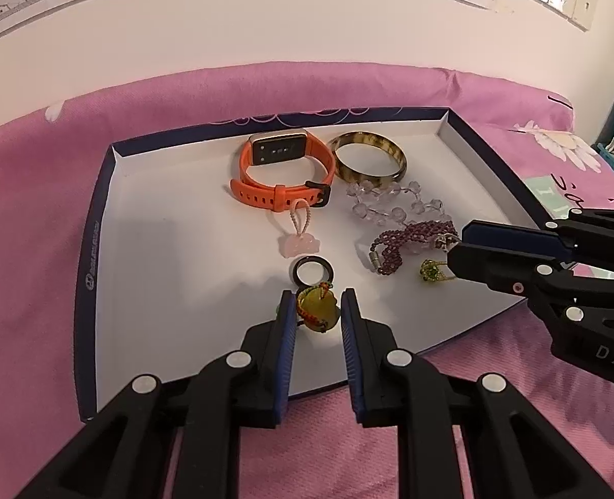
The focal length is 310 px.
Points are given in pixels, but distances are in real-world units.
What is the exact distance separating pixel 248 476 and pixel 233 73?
11.62 inches

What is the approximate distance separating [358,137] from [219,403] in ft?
0.756

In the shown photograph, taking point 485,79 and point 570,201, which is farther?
point 485,79

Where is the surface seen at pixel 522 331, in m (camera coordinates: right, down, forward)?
(0.135, 0.056, 0.159)

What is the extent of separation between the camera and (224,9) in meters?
0.205

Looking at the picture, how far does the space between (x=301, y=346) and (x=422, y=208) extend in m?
0.125

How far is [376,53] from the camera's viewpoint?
277 mm

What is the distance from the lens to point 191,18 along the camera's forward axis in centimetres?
20.2

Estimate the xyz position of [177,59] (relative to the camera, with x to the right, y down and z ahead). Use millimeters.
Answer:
(-121, -169, 229)

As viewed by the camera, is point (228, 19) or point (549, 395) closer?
point (549, 395)

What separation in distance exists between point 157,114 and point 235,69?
0.269 feet

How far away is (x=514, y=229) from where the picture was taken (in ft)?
0.425

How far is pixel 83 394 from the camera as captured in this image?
9.5 centimetres

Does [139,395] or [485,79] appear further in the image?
[485,79]

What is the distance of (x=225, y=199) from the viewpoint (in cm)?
20.0

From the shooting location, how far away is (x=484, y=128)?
297 millimetres

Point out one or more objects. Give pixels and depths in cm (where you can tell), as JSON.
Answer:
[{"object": "watch", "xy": [283, 174], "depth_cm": 21.7}, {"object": "small charm", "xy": [299, 242], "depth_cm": 18.4}, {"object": "bangle", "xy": [368, 155]}, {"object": "ring", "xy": [310, 272]}, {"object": "bead bracelet", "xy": [394, 199]}, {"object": "shallow tray", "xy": [96, 217], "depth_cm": 15.4}]

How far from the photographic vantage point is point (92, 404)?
0.097m
